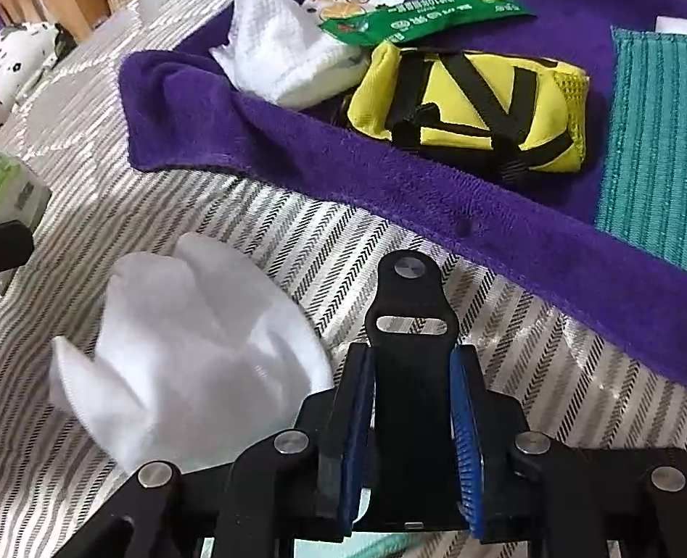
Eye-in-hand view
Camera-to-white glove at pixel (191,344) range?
Looks like 142mm.

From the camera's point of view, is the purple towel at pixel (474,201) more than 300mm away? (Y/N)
N

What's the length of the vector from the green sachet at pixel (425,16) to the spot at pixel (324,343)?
My estimate is 189mm.

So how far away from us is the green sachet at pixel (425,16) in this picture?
Looks like 221mm.

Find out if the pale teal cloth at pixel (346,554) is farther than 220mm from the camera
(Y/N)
N

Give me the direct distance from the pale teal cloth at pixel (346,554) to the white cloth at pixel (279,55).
~212mm

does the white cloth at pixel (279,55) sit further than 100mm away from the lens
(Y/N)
Y

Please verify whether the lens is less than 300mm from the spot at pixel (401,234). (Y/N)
Y

